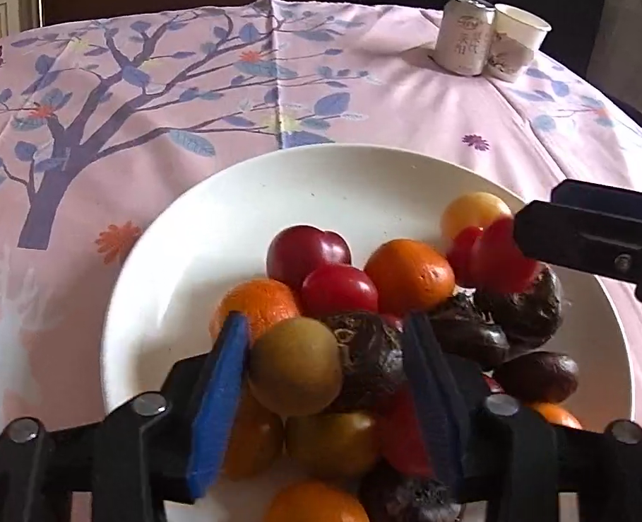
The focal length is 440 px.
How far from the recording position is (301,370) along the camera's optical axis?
0.428 feet

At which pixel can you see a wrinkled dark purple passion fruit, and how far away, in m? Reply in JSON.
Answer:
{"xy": [369, 359], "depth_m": 0.143}

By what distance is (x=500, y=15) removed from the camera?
422mm

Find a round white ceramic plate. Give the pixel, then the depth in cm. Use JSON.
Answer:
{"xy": [160, 286], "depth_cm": 19.7}

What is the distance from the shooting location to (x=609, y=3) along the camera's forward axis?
3.751 feet

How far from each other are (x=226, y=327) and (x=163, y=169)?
20.8 cm

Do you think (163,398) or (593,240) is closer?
(163,398)

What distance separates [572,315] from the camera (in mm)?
217

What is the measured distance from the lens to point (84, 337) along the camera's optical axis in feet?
0.652

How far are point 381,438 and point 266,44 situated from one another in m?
0.442

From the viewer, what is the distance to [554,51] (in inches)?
49.08

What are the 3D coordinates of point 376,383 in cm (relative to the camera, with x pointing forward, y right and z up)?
(14.2, 1.8, -4.2)

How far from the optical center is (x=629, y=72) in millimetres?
1175

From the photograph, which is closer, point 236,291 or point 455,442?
point 455,442

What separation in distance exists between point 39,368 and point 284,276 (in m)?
0.135

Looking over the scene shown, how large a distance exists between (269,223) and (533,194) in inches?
8.57

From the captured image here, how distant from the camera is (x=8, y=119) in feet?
1.032

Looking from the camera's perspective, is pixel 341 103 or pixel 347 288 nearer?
pixel 347 288

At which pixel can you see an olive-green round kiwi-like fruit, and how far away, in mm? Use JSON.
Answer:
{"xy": [296, 367], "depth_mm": 131}

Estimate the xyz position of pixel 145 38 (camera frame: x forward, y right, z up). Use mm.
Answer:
(440, -212, 260)
